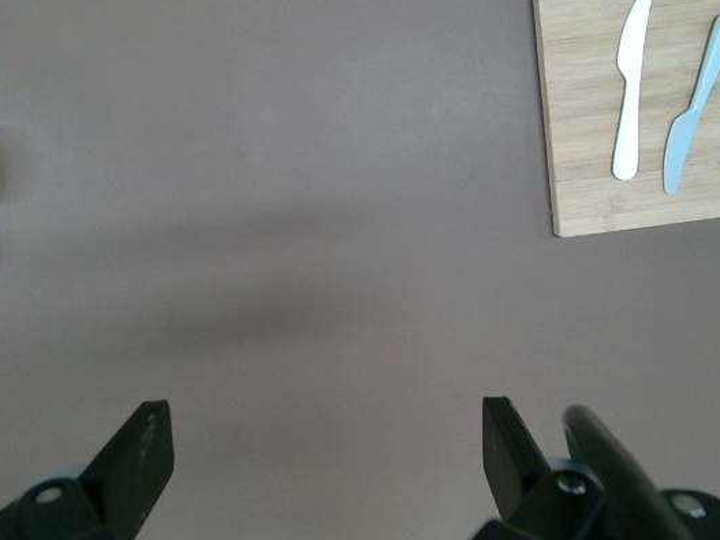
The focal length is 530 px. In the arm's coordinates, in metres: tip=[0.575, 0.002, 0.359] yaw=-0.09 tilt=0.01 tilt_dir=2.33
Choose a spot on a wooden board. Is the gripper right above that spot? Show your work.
Wooden board: pixel (589, 159)
Going straight down, the gripper lands at: (351, 235)
Gap right in the image: about 0.229 m
Gap up in the image: about 0.073 m
Image right, in the arm's axes = (cos(yaw), sin(yaw)) = (cos(-0.09), sin(-0.09)) = (0.996, -0.090)
Image up, in the arm's axes = (-sin(yaw), cos(yaw)) = (0.090, 0.996)
Move = gap right * image right + gap up * image up = 0.229 * (0.996, -0.090) + 0.073 * (0.090, 0.996) = (0.235, 0.052) m
Goal = tip + move = (0.575, 0.002) + (0.235, 0.052) = (0.810, 0.054) m
Distance to move = sqrt(0.235^2 + 0.052^2) = 0.241 m
Lined up (within 0.02 m)? 0.241 >= 0.02, so no
